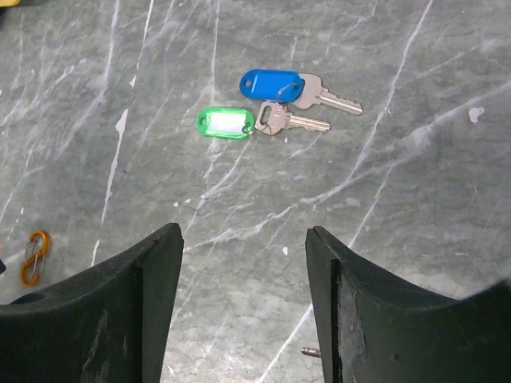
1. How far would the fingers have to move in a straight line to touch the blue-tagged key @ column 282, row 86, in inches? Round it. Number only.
5
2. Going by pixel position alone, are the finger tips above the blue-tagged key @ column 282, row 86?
no
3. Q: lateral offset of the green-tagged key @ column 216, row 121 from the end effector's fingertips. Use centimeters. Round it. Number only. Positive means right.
-3
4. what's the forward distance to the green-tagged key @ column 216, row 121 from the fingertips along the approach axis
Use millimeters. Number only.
129
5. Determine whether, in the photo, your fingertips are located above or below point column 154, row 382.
above
